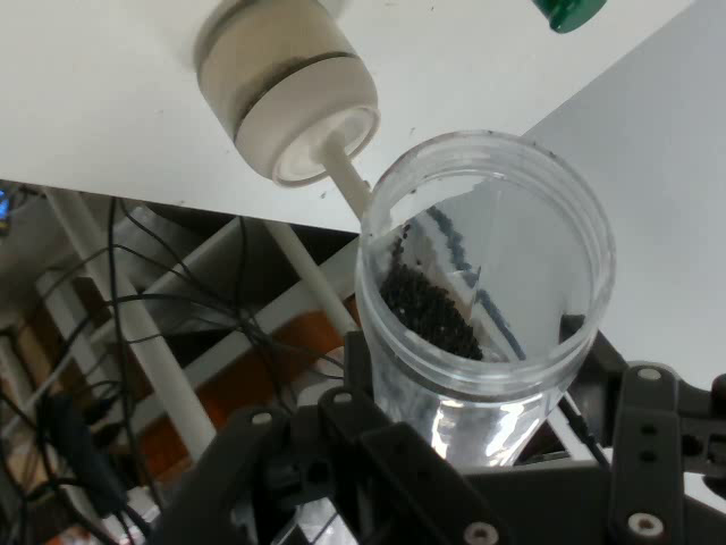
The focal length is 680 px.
Prompt: How far does point <694, 84> lie from the point of view of this shot? Answer in a sentence.
Response: The camera depth at point <694, 84> is 1.02 m.

Prompt: I'd like the distance from the camera to point <687, 142>. Answer in a sentence.
Response: The camera sees point <687, 142> at a depth of 1.04 m.

Prompt: Say which is nearer to the lens: point <42, 291> or point <648, 295>. Answer in a sentence.
Response: For point <42, 291> versus point <648, 295>, closer to the camera is point <648, 295>.

Prompt: how far point <687, 142> from point <104, 365>
Answer in a sentence.
Response: The 3D distance between point <687, 142> and point <104, 365> comes to 1.24 m.

Prompt: Pick the farther one: point <34, 310> or point <41, 237>. Answer in a sentence.
Response: Depth comparison of point <34, 310> and point <41, 237>: the farther is point <34, 310>.

Prompt: Range to point <104, 365>? Answer in a sentence.
Response: Along the camera's viewing axis, point <104, 365> is 1.54 m out.

Prompt: Please compute the straight-line distance between point <42, 291> and point <41, 237>. Answer in a sentence.
Response: A string stretched from point <42, 291> to point <41, 237> would measure 0.24 m.

